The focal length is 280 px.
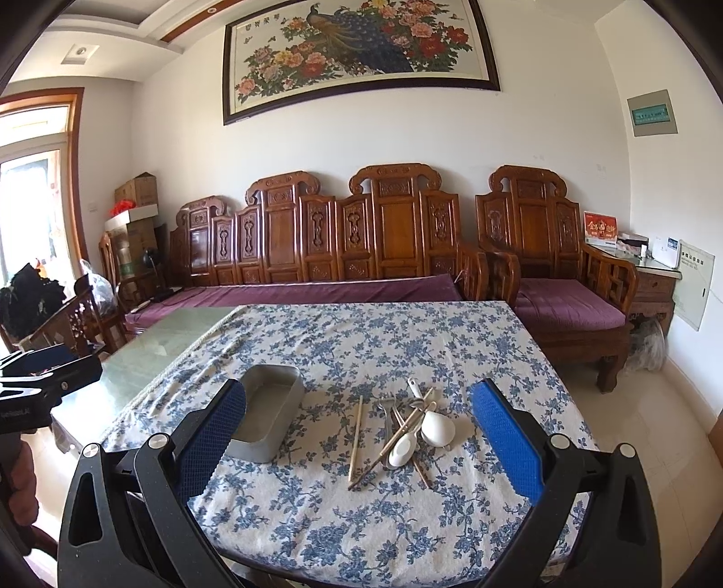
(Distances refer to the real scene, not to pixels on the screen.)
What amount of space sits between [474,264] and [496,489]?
902 millimetres

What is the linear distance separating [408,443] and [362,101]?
1701 millimetres

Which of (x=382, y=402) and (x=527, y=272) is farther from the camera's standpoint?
(x=527, y=272)

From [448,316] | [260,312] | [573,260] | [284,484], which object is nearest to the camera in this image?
[284,484]

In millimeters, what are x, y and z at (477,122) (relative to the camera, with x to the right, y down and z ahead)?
(683, -1055, 1252)

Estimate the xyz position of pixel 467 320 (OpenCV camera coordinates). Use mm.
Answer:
(313, 44, 771)

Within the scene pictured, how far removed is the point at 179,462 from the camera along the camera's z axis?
62 millimetres

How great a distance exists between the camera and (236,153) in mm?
1565

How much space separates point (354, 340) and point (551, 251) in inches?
52.43

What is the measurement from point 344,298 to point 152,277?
1504mm

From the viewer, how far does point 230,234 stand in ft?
5.618

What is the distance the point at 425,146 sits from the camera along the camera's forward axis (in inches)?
54.15

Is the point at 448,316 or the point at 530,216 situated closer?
the point at 448,316

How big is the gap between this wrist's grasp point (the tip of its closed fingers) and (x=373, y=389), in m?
0.434

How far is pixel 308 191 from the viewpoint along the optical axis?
1557 mm

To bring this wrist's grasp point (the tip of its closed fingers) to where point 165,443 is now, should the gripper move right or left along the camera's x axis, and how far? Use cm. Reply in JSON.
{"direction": "left", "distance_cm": 6.2}

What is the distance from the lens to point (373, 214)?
4.948 feet

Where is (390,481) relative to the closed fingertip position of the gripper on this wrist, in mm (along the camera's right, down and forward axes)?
(43, 215, 209)

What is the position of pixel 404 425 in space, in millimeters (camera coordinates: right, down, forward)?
(74, 198, 425)

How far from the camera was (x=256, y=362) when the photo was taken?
2.154 feet

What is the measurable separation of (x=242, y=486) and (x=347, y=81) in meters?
1.873

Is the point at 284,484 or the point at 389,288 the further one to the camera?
the point at 389,288

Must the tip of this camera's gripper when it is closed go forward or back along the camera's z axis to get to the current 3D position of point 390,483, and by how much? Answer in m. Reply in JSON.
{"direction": "forward", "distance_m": 0.206}

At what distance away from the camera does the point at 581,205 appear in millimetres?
1263

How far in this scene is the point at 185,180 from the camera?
1690 mm

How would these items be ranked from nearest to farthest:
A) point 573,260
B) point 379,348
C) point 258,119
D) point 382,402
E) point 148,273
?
point 382,402, point 379,348, point 573,260, point 258,119, point 148,273

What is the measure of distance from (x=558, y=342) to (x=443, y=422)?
81.1cm
